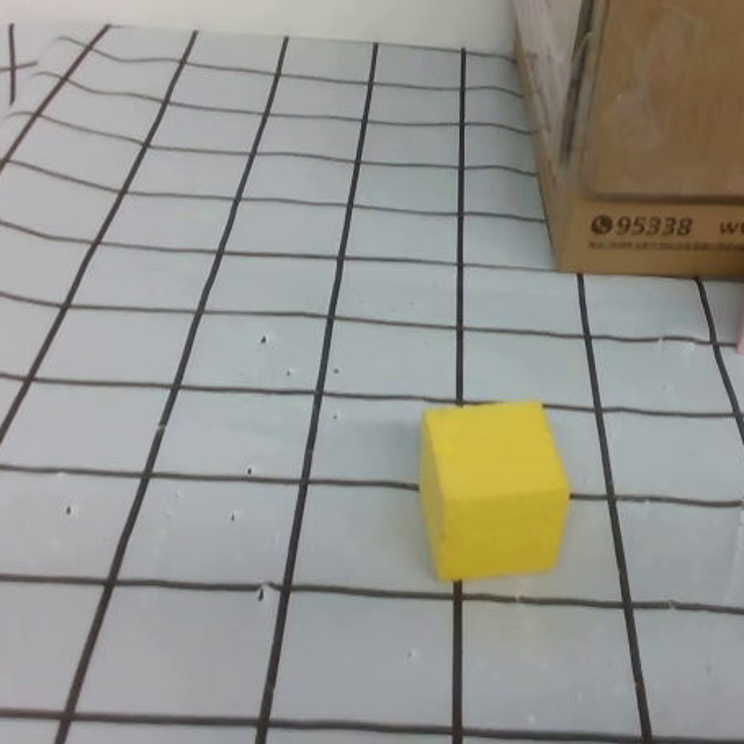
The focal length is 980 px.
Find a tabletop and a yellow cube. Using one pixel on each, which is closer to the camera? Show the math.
Tabletop: pixel (185, 372), depth ≈ 36.2 cm
Yellow cube: pixel (494, 488), depth ≈ 27.8 cm
Compare the depths: 27.8 < 36.2
Answer: yellow cube
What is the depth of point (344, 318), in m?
0.391
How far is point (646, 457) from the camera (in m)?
0.343
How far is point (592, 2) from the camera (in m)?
0.341
